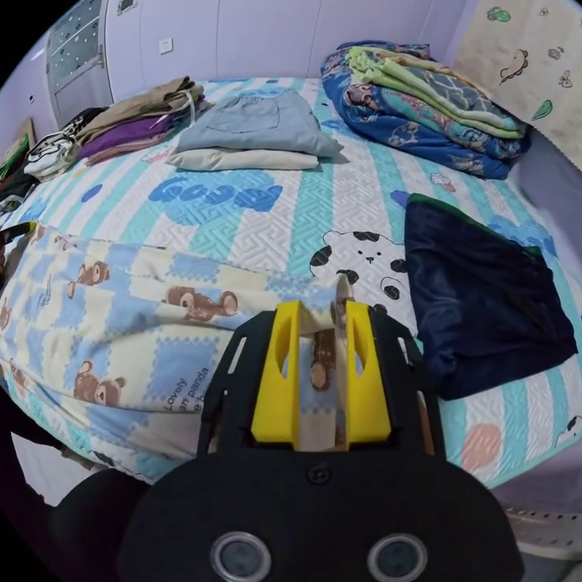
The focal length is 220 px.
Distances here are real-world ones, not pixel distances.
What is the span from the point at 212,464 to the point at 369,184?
1.578ft

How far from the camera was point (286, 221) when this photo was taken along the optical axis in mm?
340

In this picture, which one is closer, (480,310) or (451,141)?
(480,310)

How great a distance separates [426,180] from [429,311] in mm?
398

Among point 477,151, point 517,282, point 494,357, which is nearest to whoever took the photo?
point 494,357

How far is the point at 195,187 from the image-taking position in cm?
38.6

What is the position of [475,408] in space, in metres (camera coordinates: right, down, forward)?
(0.217, 0.141, 0.178)

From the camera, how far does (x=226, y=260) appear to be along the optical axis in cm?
29.4

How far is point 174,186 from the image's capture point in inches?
15.34

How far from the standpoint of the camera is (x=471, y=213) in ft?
1.29

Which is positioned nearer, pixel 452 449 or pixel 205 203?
pixel 452 449

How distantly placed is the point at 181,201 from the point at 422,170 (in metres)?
0.57

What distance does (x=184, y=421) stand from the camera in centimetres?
17.8

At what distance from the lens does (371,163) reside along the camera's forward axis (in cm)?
45.2

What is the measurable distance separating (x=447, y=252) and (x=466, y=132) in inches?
19.52

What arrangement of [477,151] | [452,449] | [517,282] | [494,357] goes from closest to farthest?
[452,449] → [494,357] → [517,282] → [477,151]

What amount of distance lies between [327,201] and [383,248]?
130mm

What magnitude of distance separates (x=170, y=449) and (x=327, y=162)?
551 mm

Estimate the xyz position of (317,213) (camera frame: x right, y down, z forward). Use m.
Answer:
(0.042, -0.129, 0.352)

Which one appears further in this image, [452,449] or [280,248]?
[280,248]

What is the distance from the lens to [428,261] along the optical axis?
0.919 feet

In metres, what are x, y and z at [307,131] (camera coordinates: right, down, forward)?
(0.025, -0.356, 0.419)

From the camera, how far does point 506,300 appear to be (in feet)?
0.78
